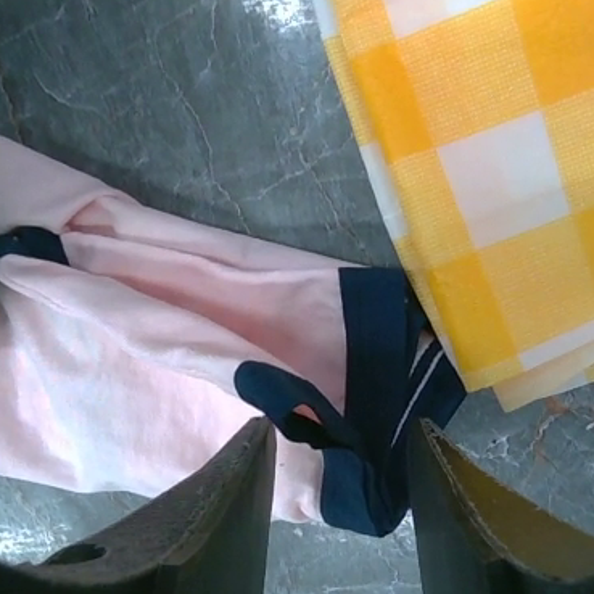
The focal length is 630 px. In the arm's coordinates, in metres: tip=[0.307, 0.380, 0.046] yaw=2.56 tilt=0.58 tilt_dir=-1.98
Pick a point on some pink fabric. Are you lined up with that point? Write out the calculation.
Pink fabric: pixel (97, 379)
Where the gripper would land: (342, 426)
Error right in the picture ≈ -0.069 m
Error up in the picture ≈ 0.005 m
Picture right, in the arm's axes = (cos(yaw), sin(yaw)) = (cos(2.56), sin(2.56)) = (-0.836, 0.549)
Picture up, in the arm's axes = (-sin(yaw), cos(yaw)) = (-0.549, -0.836)
Move = error right × picture right + error up × picture up = -0.069 × (-0.836, 0.549) + 0.005 × (-0.549, -0.836) = (0.055, -0.042) m
Target = tip + move = (0.307, 0.380) + (0.055, -0.042) = (0.362, 0.338) m
Length of the move = √(0.055² + (-0.042)²) = 0.069 m
Lined up (within 0.02 m)? 0.069 ≥ 0.02, so no
